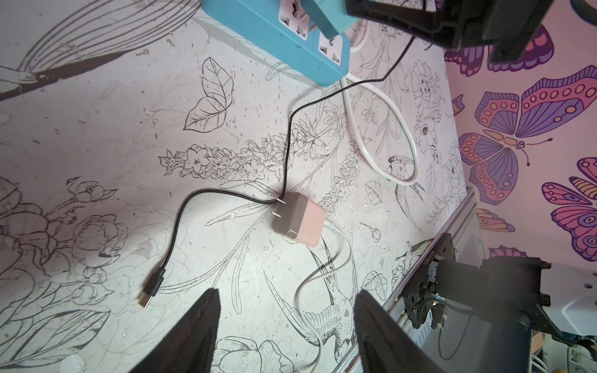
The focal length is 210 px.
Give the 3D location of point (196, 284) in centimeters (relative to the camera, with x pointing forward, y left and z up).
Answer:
(17.2, 7.6, -7.8)

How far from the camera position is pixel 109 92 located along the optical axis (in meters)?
0.145

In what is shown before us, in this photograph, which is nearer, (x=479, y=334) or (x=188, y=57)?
(x=188, y=57)

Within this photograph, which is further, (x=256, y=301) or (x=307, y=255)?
(x=307, y=255)

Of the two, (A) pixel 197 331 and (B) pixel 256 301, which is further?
(B) pixel 256 301

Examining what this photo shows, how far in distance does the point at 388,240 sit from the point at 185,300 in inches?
11.43

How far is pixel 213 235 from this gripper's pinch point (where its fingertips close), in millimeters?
108

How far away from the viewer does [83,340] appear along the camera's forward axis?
133mm

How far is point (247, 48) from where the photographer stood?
0.671 ft

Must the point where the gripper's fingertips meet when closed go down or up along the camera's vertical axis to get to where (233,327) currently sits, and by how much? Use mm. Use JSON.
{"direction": "down", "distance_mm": 71}

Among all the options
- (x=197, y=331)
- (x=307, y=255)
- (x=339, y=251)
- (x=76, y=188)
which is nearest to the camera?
(x=197, y=331)

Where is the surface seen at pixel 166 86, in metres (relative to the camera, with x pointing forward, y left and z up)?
(0.165, 0.096, 0.071)

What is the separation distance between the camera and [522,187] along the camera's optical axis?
1.613 feet

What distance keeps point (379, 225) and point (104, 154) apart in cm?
32.8

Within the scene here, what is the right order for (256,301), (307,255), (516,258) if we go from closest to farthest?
(256,301) < (307,255) < (516,258)

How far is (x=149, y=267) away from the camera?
155mm

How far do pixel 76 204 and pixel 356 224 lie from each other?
0.920 feet

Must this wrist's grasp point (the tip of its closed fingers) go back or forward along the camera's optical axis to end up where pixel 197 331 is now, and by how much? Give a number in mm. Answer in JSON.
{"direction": "back", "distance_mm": 22}

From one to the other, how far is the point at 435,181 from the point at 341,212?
0.959 feet

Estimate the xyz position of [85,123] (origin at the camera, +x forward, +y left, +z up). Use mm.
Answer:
(138, 134, 37)

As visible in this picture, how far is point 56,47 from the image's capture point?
13.1 centimetres

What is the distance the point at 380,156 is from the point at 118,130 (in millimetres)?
318

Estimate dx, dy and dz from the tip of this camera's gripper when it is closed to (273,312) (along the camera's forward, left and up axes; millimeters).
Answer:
(116, 16, -72)

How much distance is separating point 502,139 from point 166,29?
0.680 m

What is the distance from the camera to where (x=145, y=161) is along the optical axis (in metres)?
0.156

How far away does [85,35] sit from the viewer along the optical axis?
13.9cm

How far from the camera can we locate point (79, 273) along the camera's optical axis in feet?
0.438
